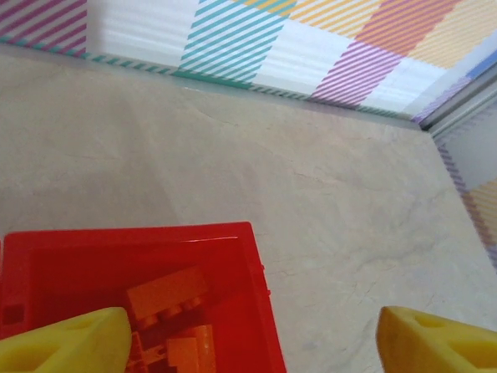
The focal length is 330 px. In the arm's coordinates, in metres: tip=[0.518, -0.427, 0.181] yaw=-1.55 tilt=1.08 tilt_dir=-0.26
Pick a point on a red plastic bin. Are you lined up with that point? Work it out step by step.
Red plastic bin: at (130, 238)
Spot straight below the gripper: (154, 367)
Error right in the image ~ -0.031 m
Error up in the image ~ 0.052 m
Image right, in the arm's axes = (cos(yaw), sin(yaw)) = (cos(-1.55), sin(-1.55)) = (0.021, -1.000)
Image up, in the arm's axes = (-sin(yaw), cos(yaw)) = (1.000, 0.021)
Move = error right * image right + error up * image up = -0.031 * (0.021, -1.000) + 0.052 * (1.000, 0.021) = (0.051, 0.032) m
Goal = tip + move = (0.518, -0.427) + (0.051, 0.032) = (0.569, -0.395) m
Length of the move = sqrt(0.051**2 + 0.032**2) = 0.060 m
Lined up (within 0.02 m)? 0.060 >= 0.02, so no
